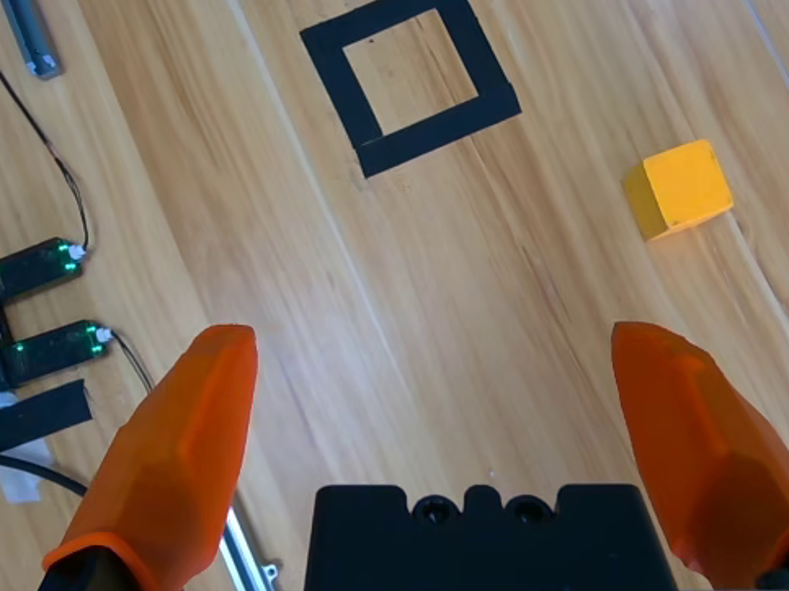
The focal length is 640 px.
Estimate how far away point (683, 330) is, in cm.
37.2
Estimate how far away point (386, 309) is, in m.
0.377
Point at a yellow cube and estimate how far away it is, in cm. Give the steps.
Pixel: (677, 190)
Edge pixels: (662, 154), (691, 225)
Apparent span = √((691 − 662)² + (225 − 154)²) = 77 px
Real span ≈ 4.1 cm
Distance = focal length × real span ÷ apparent span = 640 × 4.1 ÷ 77 = 34.1 cm
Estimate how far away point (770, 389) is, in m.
0.368
